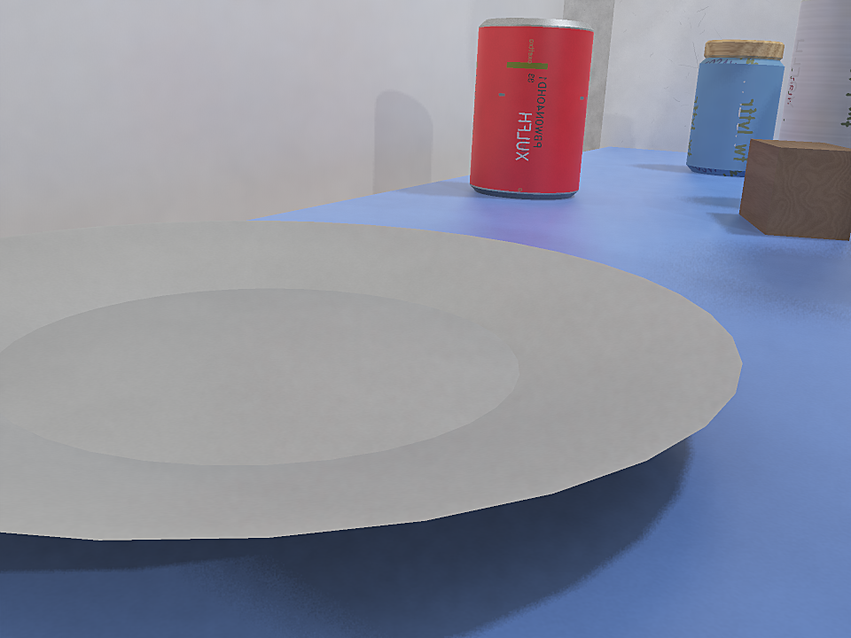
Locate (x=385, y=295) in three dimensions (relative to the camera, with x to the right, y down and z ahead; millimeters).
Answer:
(-13, -7, 256)

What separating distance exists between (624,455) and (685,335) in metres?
0.076

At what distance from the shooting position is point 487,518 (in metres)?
0.136

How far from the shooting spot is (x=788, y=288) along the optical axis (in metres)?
0.310

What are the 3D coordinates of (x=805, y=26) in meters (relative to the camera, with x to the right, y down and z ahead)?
(0.238, -0.184, 0.507)

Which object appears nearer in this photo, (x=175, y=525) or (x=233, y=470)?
(x=175, y=525)

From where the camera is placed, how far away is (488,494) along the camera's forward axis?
107 millimetres

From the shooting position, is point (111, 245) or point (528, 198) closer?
point (111, 245)

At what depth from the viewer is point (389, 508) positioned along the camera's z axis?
4.06 inches

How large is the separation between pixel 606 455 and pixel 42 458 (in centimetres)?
9.0

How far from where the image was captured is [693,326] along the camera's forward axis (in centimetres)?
19.1

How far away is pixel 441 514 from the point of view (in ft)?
0.332

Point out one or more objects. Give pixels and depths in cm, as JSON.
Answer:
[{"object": "plate", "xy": [326, 377], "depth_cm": 18.5}, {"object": "jar", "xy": [734, 104], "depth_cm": 70.7}]

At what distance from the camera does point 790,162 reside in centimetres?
41.7

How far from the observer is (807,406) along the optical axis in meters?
0.192

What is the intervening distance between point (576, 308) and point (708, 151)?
1.865ft

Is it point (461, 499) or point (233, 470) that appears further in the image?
point (233, 470)

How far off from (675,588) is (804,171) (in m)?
0.357
